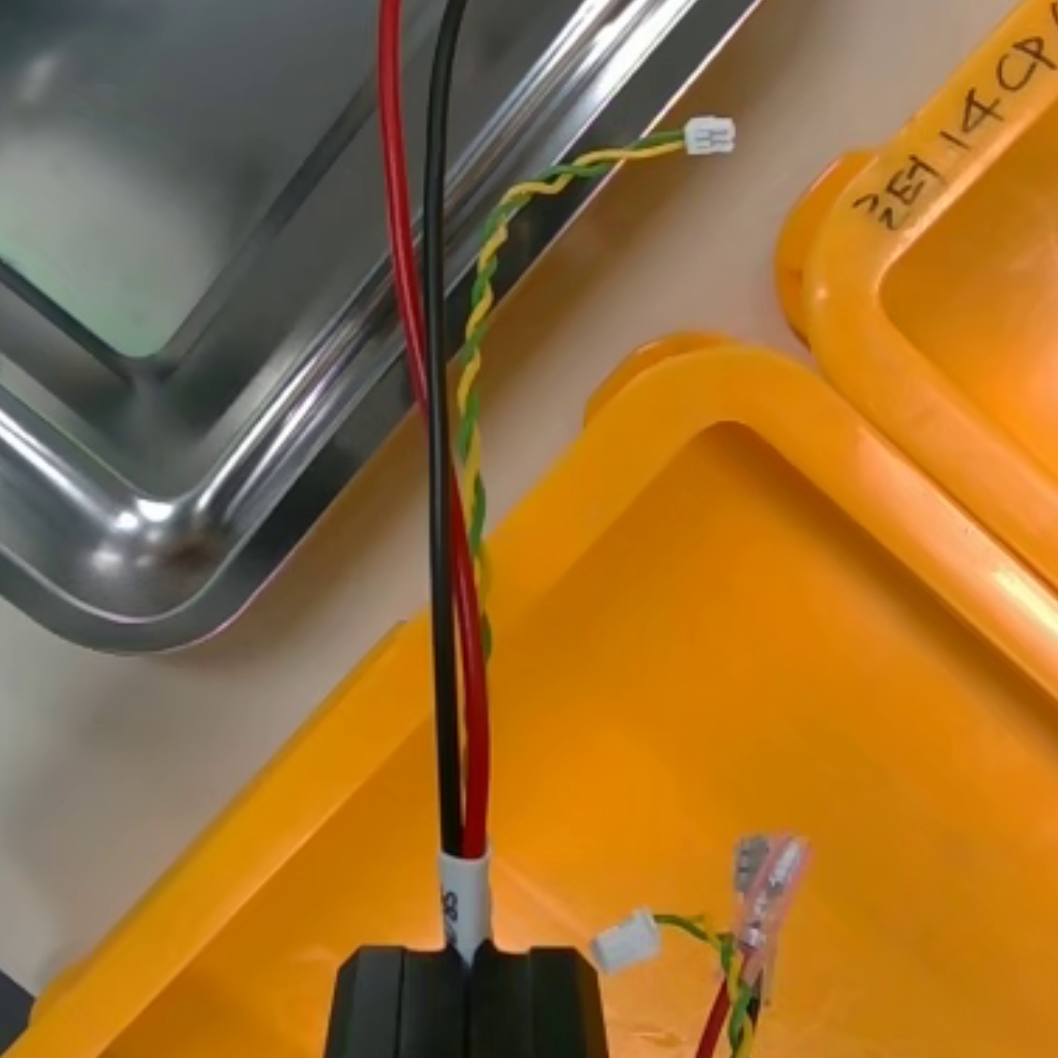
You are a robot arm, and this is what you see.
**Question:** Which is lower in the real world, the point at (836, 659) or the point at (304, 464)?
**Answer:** The point at (836, 659)

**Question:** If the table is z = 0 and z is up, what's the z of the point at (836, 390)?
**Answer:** 6.7 cm

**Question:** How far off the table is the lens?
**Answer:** 27.1 cm

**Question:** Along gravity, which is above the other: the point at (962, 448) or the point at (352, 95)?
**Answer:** The point at (962, 448)

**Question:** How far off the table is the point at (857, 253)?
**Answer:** 6.7 cm

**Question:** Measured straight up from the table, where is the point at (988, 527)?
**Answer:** 6.5 cm

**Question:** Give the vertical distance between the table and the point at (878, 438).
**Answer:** 6.7 cm

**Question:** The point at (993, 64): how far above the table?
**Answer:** 6.7 cm

